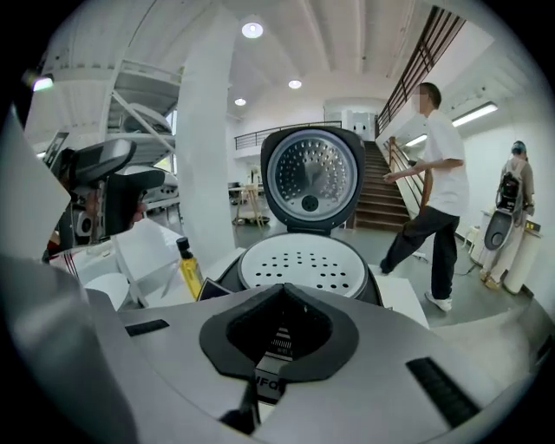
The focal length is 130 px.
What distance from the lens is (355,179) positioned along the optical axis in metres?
0.296

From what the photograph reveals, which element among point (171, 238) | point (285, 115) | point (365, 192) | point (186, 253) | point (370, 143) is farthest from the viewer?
point (285, 115)

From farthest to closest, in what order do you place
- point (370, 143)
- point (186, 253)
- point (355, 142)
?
point (370, 143), point (186, 253), point (355, 142)

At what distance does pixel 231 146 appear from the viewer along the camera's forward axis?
251.42 inches

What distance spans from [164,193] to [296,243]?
0.939 m

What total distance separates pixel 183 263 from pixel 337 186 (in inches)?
18.16

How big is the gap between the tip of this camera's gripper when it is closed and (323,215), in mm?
282

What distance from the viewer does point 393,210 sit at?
2.287m

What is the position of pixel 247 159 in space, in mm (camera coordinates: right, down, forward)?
(-2145, -3591, 7035)

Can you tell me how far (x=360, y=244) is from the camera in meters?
1.707

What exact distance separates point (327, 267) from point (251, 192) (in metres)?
1.941

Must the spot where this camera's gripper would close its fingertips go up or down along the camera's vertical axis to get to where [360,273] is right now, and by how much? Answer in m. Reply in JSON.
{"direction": "down", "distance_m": 0.043}

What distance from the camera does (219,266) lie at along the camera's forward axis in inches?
20.21

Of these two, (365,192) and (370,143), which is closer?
(365,192)

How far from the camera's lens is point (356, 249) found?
1.613m

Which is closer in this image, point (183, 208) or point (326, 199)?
point (326, 199)

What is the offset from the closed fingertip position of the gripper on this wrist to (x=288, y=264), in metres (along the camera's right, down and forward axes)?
(0.016, 0.047, 0.181)

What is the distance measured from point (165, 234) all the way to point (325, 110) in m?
7.918

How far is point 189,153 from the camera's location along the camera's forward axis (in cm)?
57.3

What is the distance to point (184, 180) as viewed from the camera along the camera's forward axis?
2.083ft

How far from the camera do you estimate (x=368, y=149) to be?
4169mm

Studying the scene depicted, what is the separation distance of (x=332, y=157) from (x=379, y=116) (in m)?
6.376

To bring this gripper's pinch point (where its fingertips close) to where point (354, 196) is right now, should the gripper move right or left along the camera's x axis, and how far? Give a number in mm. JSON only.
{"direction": "right", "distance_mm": 186}

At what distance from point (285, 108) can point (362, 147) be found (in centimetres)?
768.6

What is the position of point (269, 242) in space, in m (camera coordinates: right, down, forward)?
(-0.037, 0.053, 0.317)

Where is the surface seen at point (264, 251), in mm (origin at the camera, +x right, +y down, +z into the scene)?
(-48, 71, 299)
